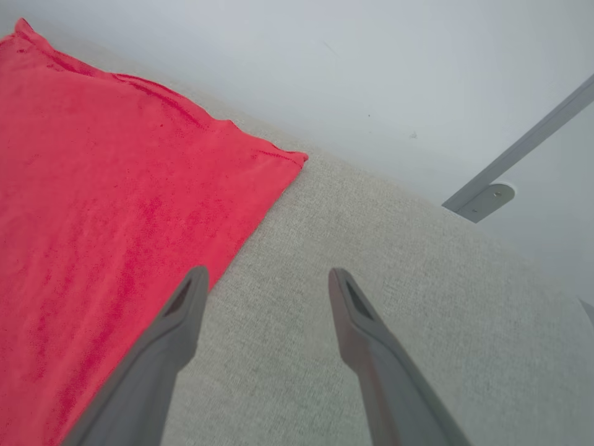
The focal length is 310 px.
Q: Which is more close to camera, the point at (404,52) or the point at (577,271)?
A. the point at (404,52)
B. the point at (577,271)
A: A
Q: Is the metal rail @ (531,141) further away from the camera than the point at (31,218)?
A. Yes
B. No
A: A
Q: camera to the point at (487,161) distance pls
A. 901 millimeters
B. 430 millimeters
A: B
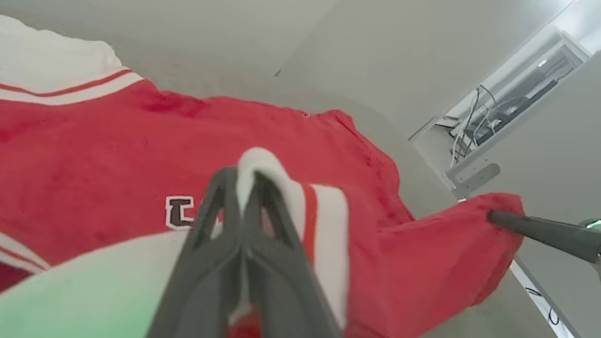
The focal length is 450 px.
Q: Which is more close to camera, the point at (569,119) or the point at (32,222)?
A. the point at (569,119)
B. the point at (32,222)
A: B
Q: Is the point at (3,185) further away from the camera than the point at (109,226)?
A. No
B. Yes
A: A
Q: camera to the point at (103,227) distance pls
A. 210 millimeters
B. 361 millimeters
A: A
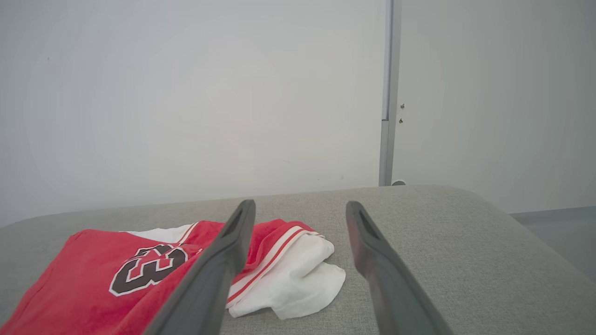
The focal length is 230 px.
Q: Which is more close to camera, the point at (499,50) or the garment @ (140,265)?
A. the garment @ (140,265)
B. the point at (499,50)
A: A
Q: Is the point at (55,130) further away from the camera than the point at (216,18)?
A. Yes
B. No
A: A
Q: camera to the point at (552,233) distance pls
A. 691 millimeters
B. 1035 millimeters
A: A
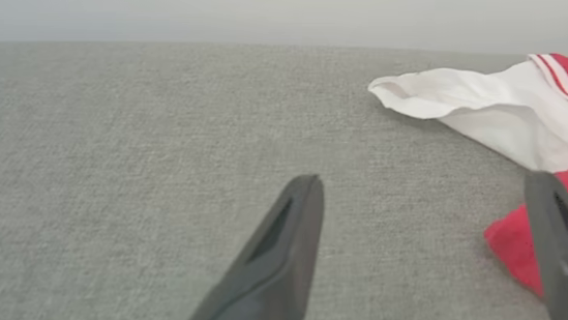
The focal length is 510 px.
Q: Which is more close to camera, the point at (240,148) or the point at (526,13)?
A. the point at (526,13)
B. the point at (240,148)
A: B
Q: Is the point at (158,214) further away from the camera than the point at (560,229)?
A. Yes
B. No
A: A
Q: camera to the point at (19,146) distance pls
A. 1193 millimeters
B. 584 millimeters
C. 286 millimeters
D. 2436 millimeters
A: C
